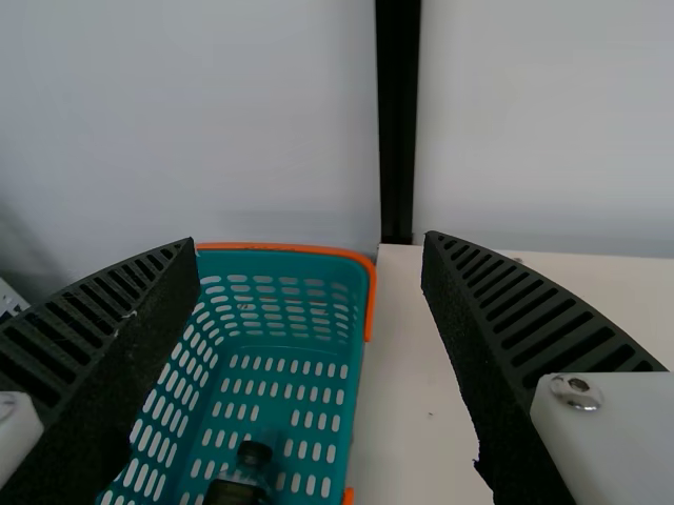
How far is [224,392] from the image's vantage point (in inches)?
22.47

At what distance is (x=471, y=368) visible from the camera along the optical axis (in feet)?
0.316

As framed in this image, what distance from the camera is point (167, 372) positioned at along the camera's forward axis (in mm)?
489

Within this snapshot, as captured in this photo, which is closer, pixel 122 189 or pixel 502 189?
pixel 502 189

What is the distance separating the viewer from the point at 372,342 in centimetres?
44.7

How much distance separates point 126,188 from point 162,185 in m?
0.067

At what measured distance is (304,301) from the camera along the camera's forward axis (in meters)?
0.545

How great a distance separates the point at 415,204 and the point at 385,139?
13.1 cm

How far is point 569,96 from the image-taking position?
0.421 metres

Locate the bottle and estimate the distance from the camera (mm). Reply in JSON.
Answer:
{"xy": [240, 487], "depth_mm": 422}

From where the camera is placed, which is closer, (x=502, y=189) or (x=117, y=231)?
(x=502, y=189)

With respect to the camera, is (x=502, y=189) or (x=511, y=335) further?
(x=502, y=189)

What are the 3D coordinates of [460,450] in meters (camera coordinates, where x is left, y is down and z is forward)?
(-0.110, 0.183, 0.364)

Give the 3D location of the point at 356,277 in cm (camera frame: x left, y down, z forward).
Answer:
(-2.2, 3.5, 46.8)

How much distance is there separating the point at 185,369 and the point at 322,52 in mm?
414

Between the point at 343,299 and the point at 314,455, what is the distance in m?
0.195

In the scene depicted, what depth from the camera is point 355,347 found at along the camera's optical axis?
1.232 ft

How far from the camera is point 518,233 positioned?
1.811 feet

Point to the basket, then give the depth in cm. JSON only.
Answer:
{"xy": [285, 276], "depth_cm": 52.4}
